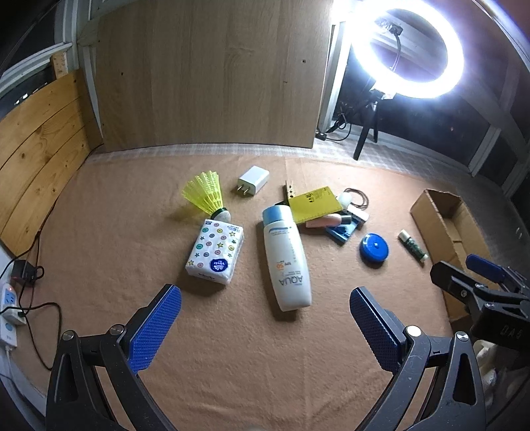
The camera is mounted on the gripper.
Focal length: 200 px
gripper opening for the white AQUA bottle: 2 inches
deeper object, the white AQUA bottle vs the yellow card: The yellow card
